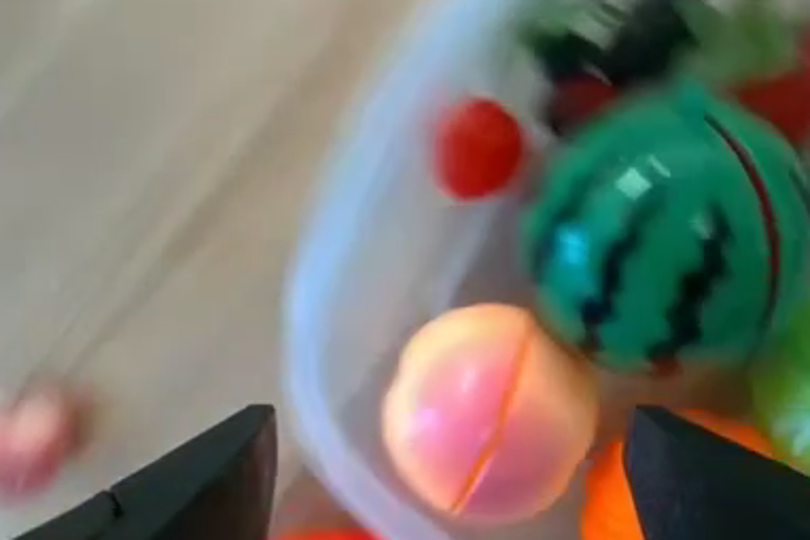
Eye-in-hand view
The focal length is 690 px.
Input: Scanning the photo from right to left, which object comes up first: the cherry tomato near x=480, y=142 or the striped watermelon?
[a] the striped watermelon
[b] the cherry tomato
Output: a
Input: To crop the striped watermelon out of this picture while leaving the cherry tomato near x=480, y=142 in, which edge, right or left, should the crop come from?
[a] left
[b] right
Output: b
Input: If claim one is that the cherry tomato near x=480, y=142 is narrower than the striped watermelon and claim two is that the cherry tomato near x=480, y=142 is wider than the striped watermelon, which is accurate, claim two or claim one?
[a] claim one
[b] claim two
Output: a
